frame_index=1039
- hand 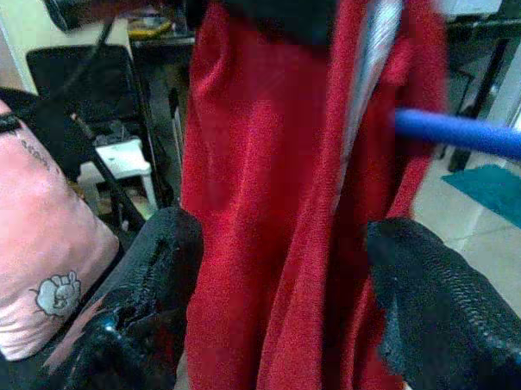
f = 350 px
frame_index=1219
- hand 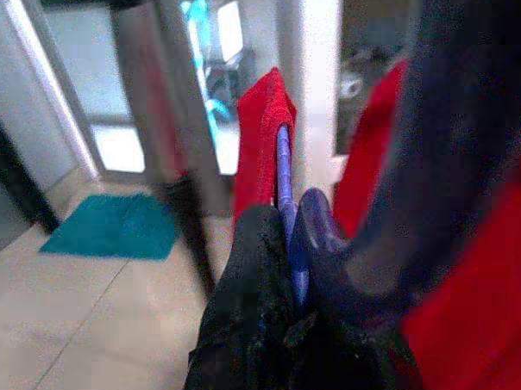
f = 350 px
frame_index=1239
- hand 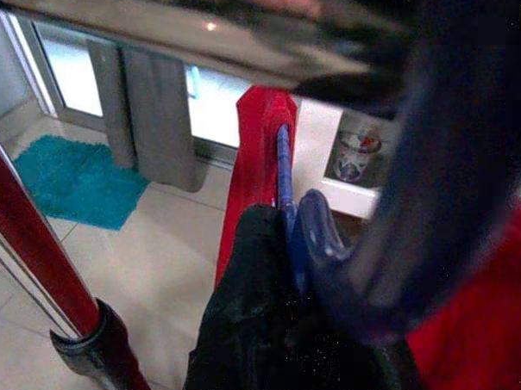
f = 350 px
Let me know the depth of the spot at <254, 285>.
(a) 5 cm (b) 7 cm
b
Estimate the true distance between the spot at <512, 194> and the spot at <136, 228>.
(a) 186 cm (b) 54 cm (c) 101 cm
c
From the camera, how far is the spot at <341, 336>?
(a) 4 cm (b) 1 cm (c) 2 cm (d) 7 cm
d
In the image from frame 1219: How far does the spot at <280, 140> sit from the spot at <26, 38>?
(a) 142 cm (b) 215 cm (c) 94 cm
a
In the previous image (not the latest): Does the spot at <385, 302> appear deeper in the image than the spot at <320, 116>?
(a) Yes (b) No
b
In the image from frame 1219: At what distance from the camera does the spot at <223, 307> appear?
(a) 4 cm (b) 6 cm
b
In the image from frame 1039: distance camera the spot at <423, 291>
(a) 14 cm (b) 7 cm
b
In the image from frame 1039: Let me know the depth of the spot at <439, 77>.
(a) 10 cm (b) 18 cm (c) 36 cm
a
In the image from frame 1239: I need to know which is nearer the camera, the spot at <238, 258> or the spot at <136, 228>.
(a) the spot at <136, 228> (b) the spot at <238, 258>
b
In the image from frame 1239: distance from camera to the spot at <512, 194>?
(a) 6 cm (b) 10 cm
a
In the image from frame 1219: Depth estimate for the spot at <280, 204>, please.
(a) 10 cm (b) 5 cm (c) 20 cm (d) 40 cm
a
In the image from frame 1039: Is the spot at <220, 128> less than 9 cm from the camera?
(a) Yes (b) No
b
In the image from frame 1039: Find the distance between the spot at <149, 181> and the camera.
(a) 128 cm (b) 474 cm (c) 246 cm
a
